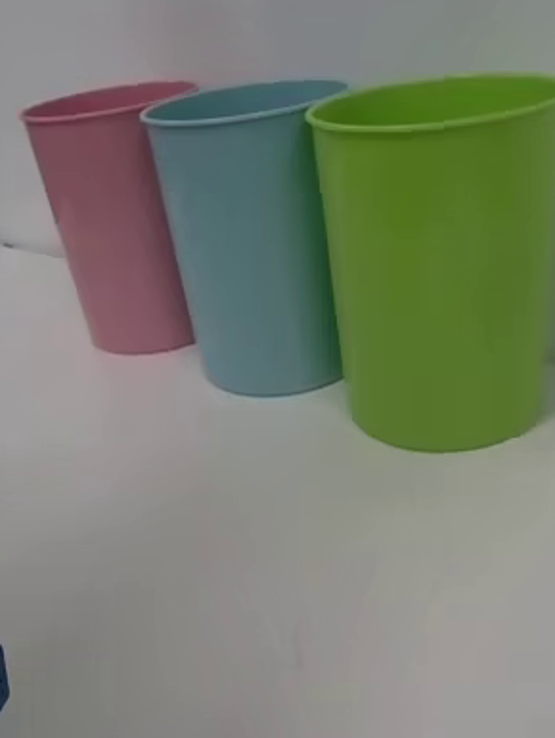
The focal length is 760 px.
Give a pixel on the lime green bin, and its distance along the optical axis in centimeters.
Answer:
(439, 262), 46.7 centimeters

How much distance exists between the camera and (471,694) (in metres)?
0.346

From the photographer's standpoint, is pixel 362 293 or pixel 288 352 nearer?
pixel 362 293

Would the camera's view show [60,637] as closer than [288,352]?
Yes

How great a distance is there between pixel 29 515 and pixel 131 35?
20.11 inches

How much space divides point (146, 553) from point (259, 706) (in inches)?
5.72

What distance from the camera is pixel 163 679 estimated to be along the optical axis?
37.9cm

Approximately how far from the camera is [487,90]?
0.540m

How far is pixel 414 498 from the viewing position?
48.8 cm

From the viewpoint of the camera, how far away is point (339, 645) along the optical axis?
384mm

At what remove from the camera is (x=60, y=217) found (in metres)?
0.705

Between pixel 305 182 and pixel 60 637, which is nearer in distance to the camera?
pixel 60 637

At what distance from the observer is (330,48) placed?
64.5 centimetres

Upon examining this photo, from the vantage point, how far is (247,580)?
437 mm

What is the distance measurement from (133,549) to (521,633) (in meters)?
0.242

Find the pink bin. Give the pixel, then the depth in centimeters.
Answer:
(113, 218), 67.6 centimeters

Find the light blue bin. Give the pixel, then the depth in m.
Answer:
(251,238), 0.566 m

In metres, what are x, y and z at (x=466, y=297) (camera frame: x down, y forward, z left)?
(-0.044, 0.477, -0.118)

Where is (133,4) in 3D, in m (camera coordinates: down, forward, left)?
(-0.354, 0.768, 0.141)

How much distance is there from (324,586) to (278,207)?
27.5 cm
